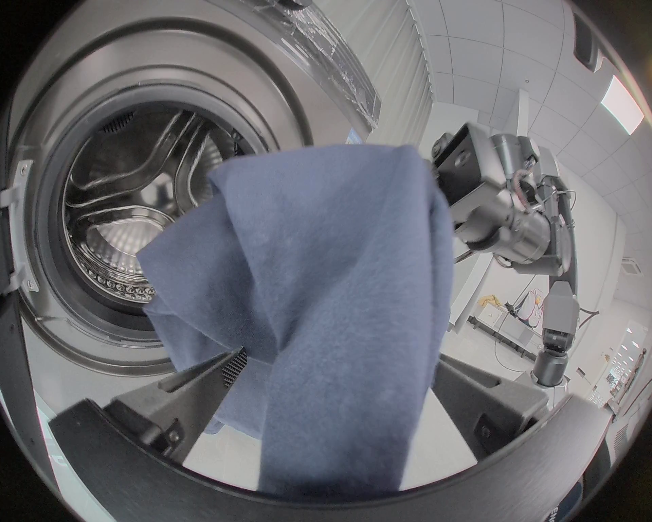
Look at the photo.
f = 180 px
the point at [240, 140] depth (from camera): 17.8 centimetres
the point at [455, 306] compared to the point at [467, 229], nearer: the point at [467, 229]
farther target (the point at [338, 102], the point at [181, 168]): the point at [181, 168]
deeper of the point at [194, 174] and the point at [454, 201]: the point at [194, 174]
